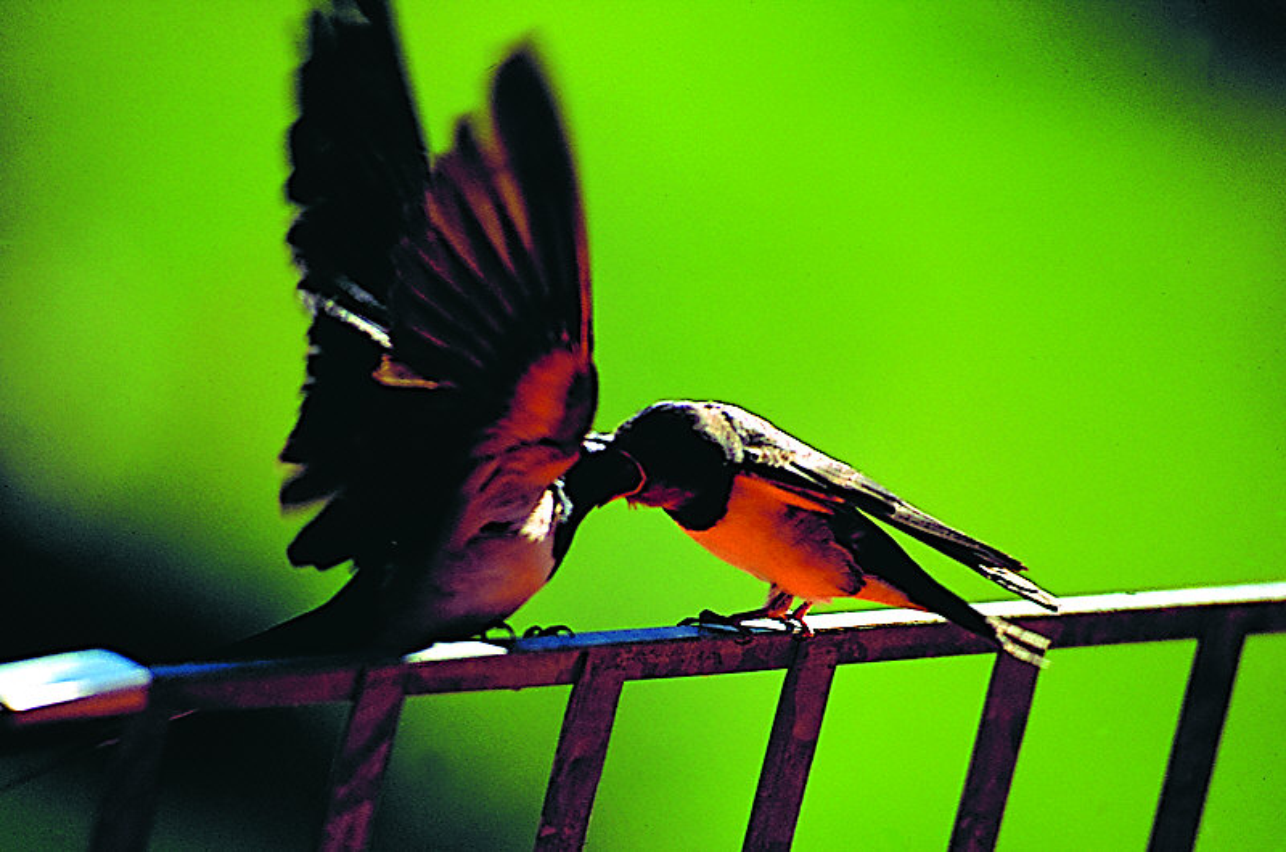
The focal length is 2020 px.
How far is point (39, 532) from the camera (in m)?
0.759
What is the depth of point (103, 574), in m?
0.778
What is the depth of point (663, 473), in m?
0.565
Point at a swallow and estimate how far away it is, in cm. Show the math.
Location: (799, 518)
Endpoints: (597, 434), (1047, 640)
Apparent size = √((1047 - 597)² + (640 - 434)²) = 495 px
Real size ≈ 14.0 cm
Depth = focal length × real size / apparent size = 2020 × 14.0 / 495 = 57.1 cm
